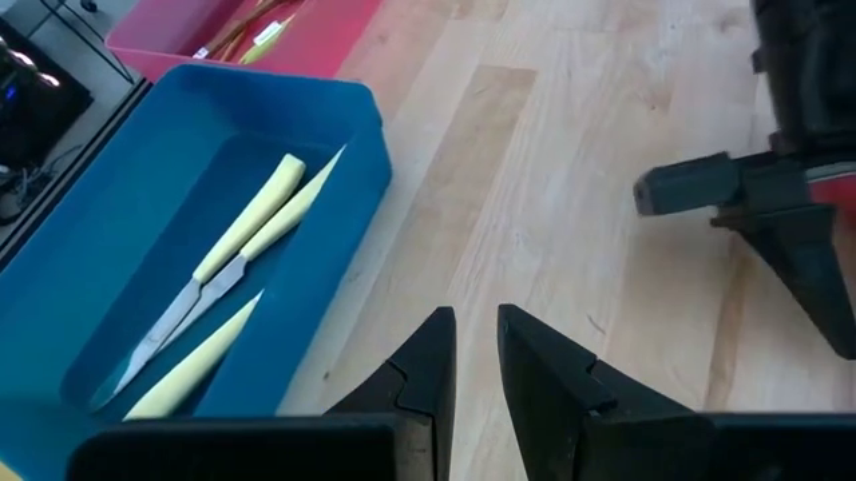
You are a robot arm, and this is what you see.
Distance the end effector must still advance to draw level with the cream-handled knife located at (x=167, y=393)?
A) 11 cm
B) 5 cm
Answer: A
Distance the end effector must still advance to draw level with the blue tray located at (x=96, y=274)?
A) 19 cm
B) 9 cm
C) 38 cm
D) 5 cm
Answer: A
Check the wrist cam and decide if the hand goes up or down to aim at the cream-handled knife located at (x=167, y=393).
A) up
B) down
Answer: B
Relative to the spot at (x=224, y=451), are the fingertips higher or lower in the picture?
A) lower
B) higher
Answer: B
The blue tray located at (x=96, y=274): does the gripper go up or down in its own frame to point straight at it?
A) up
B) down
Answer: B
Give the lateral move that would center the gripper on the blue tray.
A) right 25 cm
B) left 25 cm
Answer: B
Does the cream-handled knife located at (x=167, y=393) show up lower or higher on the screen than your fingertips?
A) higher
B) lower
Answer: B
